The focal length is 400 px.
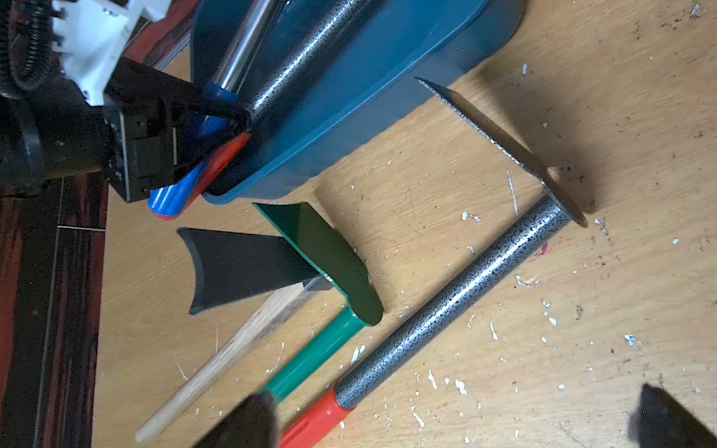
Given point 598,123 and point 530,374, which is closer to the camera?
point 598,123

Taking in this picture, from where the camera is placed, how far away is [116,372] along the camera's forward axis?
693 millimetres

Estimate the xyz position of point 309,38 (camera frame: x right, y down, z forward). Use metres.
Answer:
(-0.040, -0.151, 0.353)

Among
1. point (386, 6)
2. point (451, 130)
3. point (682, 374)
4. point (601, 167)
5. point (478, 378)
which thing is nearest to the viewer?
point (682, 374)

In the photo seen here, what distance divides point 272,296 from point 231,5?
1.008ft

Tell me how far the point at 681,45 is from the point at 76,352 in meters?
0.936

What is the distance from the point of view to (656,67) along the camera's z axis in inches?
8.16

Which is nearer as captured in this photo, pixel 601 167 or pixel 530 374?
pixel 601 167

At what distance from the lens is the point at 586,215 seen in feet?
0.763

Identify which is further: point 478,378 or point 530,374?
point 478,378

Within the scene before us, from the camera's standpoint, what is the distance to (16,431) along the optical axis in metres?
0.746

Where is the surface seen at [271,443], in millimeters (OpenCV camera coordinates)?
(-20, 51, 114)

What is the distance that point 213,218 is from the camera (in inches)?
21.93

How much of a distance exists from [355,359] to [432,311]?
111 mm

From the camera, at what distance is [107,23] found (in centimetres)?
27.6

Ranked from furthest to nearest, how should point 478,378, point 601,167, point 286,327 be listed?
point 286,327
point 478,378
point 601,167

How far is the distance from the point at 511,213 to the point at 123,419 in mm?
619

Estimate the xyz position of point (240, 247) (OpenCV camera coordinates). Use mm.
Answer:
(-85, 15, 334)

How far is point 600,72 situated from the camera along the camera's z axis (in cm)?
23.1

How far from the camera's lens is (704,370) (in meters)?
0.185

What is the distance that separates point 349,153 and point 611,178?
23.5 cm

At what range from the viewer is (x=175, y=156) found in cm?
32.0

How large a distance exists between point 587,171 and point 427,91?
0.441 ft
